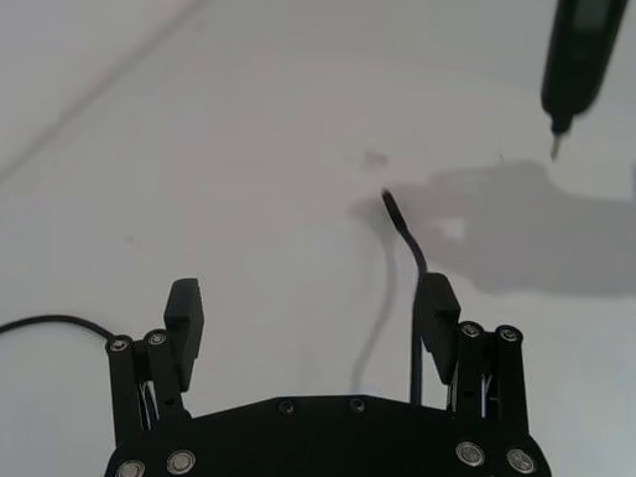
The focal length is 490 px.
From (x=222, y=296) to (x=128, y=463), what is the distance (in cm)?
20.9

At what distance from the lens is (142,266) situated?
33.4 centimetres

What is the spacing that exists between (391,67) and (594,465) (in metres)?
0.32

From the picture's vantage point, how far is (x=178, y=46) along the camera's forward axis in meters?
0.51

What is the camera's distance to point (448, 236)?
30.1 centimetres

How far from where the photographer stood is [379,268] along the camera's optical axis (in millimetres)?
297

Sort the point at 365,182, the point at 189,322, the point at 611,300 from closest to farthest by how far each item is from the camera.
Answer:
1. the point at 189,322
2. the point at 611,300
3. the point at 365,182

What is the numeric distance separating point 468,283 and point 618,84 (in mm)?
196

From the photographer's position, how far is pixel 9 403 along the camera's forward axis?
0.28 meters

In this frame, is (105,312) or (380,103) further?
(380,103)

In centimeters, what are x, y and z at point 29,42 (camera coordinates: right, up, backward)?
(-25.1, 17.0, -42.0)

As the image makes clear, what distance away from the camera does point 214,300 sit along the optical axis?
12.01 inches

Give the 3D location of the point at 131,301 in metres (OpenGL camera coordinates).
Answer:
(-0.124, -0.042, -0.317)

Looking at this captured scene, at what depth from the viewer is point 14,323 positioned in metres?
0.32

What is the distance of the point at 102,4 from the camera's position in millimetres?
464

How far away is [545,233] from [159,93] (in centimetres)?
36.0

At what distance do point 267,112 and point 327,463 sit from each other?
353mm

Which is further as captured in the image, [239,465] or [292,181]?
[292,181]

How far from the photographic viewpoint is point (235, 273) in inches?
12.40

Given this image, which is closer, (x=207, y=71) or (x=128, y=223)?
(x=128, y=223)

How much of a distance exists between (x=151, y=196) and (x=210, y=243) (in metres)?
0.08

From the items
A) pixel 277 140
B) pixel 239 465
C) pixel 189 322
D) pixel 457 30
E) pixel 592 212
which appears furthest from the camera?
pixel 457 30

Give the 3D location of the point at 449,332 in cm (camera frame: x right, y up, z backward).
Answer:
(4.1, -2.9, -15.2)
